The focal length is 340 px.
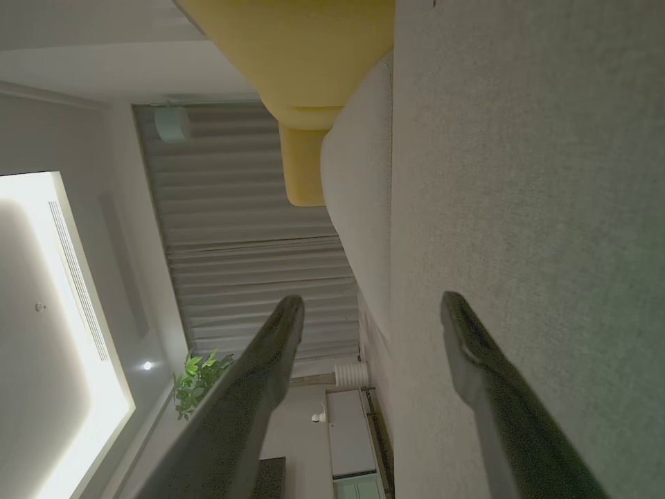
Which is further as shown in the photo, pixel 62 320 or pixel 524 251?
pixel 62 320

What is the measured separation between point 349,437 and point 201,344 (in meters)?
2.271

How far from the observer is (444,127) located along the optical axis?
0.689 ft

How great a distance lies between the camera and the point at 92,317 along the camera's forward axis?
2961 mm

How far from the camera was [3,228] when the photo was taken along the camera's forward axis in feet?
7.705

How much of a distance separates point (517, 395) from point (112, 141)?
4102 mm

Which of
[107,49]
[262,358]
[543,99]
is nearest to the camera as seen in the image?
[262,358]

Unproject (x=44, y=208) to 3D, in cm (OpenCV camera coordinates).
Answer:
(-210.0, -29.7, 268.8)

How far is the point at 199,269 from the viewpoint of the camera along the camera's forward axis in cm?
385.6

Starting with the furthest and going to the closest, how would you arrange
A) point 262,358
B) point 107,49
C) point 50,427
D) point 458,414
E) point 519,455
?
point 50,427
point 107,49
point 458,414
point 262,358
point 519,455

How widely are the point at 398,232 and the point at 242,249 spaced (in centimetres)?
362.5

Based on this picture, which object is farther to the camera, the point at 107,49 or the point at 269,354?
the point at 107,49

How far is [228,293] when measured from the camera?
394.3 cm

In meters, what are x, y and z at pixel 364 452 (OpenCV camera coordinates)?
(0.233, 1.505, 2.401)

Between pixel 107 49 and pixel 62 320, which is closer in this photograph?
pixel 107 49

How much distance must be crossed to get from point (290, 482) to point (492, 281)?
10.043ft

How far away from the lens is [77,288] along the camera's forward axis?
2.891 meters

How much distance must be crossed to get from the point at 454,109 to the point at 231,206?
368.8cm

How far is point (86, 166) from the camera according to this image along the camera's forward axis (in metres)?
3.165

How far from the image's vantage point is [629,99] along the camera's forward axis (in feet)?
0.292

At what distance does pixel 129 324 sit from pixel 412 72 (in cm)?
398.4

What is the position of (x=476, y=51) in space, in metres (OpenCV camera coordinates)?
(0.071, -0.098, 0.169)

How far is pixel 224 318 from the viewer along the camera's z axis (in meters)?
4.014
